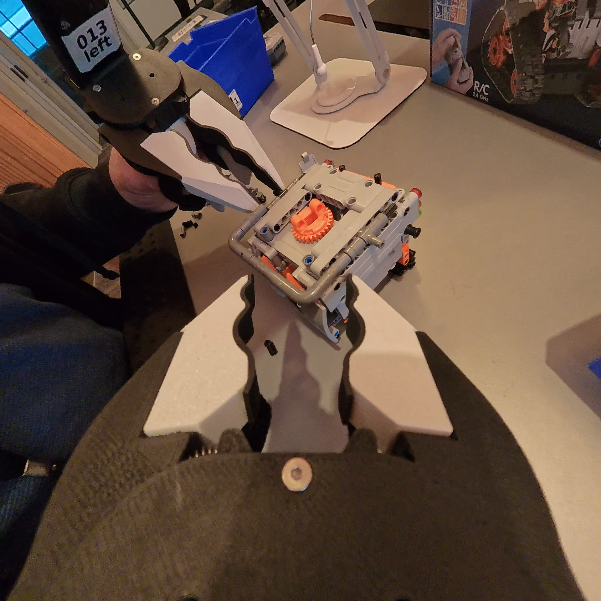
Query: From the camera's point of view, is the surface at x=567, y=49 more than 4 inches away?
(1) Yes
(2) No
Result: (1) Yes
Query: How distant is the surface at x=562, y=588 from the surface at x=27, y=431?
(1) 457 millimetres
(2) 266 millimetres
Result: (2) 266 millimetres
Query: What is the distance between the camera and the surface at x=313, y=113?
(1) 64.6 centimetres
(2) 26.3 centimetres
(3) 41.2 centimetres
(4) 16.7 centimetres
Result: (3) 41.2 centimetres
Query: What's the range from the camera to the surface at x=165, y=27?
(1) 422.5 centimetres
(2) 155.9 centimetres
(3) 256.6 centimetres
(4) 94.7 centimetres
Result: (1) 422.5 centimetres
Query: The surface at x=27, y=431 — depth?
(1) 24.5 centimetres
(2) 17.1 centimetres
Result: (2) 17.1 centimetres
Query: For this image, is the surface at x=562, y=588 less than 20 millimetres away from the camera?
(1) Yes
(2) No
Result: (2) No
